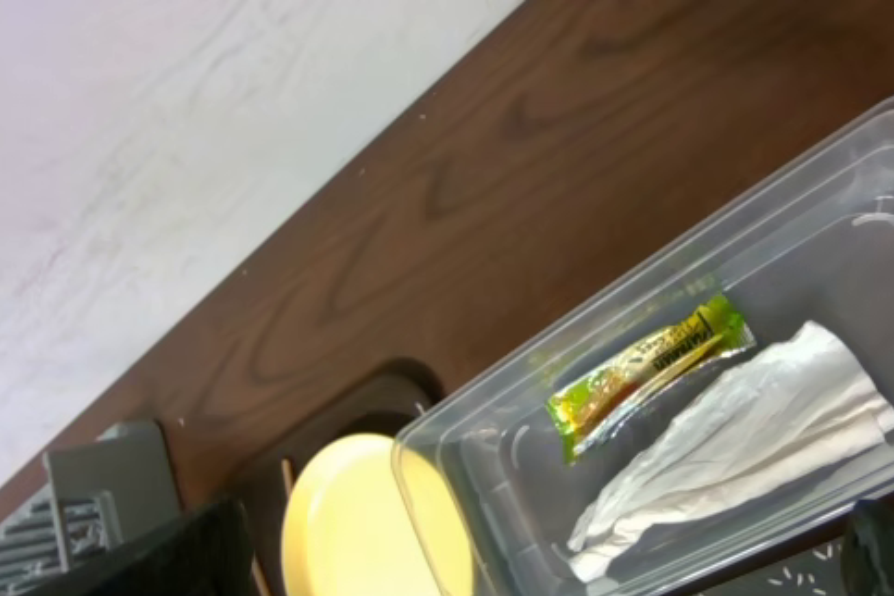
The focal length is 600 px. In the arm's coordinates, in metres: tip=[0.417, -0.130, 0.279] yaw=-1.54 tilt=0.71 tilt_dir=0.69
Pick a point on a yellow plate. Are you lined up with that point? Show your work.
Yellow plate: at (361, 589)
Spot straight below the gripper: (764, 443)
Offset right in the image ≈ -0.307 m
Offset up in the image ≈ -0.129 m
Image right, in the arm's axes = (cos(yaw), sin(yaw)) = (cos(-1.54), sin(-1.54)) = (0.031, -1.000)
Image up, in the arm's axes = (-sin(yaw), cos(yaw)) = (1.000, 0.031)
Move = offset right × image right + offset up × image up = -0.307 × (0.031, -1.000) + (-0.129) × (1.000, 0.031) = (-0.139, 0.303) m
Goal = tip + move = (0.417, -0.130) + (-0.139, 0.303) = (0.278, 0.173) m
Distance to move = √((-0.139)² + 0.303²) = 0.333 m
Lined up (within 0.02 m)? 0.333 ≥ 0.02, so no
